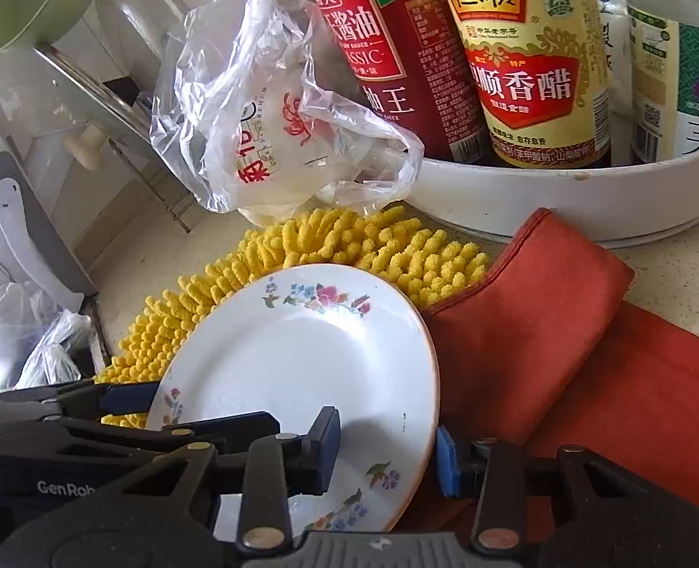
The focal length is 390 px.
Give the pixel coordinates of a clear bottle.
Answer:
[683,51]

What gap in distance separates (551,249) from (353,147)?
108 mm

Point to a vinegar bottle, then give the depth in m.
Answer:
(528, 62), 0.127 m

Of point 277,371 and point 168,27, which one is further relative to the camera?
point 168,27

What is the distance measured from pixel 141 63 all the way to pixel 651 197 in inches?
16.69

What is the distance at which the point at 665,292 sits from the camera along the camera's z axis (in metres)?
0.152

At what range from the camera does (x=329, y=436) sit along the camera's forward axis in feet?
0.382

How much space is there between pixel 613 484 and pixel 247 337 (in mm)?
177

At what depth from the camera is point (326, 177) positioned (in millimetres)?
222

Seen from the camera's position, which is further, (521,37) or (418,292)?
(418,292)

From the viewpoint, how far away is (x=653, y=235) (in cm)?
16.8

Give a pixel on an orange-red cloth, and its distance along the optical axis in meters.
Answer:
[619, 373], 0.140 meters

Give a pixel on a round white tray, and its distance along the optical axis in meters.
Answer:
(592,196), 0.149 meters

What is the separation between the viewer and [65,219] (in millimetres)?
419

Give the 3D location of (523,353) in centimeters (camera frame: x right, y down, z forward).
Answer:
(7.1, 2.7, 14.9)

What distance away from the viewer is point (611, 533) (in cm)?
4.5

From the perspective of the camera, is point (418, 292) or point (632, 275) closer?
point (632, 275)

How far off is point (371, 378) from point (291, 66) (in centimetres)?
15.3

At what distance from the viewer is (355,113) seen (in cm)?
16.1

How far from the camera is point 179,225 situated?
428 millimetres

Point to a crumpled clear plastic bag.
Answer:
[270,116]

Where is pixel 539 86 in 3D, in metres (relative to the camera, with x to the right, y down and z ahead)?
(0.074, -0.082, 0.133)
